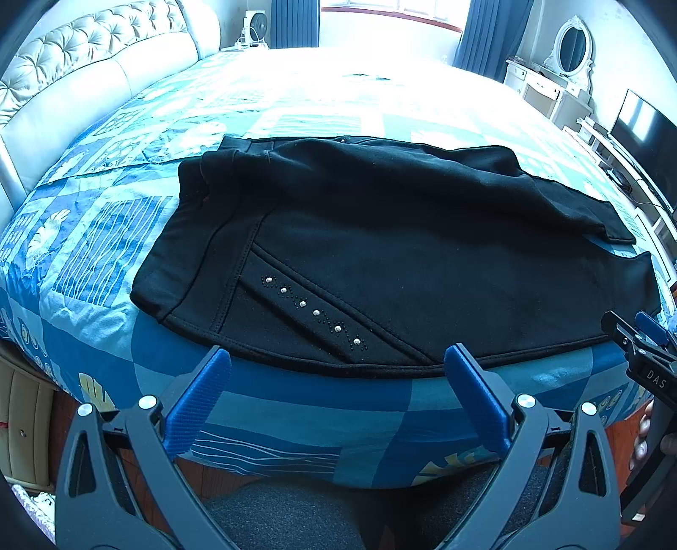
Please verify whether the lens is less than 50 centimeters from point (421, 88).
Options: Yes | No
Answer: No
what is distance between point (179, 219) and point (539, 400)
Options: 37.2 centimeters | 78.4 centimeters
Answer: 37.2 centimeters
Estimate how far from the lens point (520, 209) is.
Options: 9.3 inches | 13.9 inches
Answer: 9.3 inches
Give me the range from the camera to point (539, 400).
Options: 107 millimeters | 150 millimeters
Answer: 150 millimeters
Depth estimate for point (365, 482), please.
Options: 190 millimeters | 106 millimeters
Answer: 190 millimeters
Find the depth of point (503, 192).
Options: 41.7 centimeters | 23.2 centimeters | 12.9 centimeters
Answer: 23.2 centimeters
